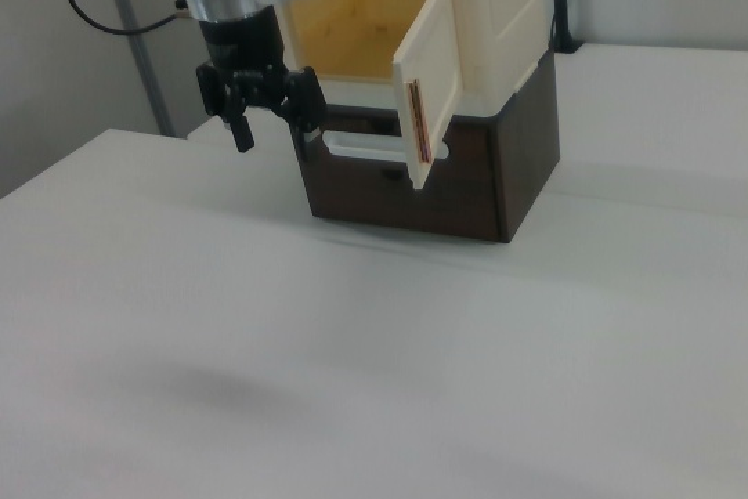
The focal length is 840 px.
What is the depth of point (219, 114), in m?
0.933
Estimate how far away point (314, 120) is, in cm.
86.4
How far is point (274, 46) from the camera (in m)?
0.848
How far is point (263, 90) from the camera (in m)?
0.866
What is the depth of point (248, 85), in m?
0.879
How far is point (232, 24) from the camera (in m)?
0.839
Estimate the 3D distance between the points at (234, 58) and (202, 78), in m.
0.090
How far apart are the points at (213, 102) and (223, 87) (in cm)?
2.1
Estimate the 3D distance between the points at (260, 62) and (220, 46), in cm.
4.1
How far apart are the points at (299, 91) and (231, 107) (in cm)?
9.9
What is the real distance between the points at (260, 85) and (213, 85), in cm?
7.7
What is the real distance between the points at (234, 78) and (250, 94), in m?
0.024
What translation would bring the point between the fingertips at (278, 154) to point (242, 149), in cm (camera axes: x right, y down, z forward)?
-4.3, -0.6, 1.2
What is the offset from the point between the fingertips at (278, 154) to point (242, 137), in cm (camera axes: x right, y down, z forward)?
-4.2, -1.9, 0.9
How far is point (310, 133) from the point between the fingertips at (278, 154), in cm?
6.4
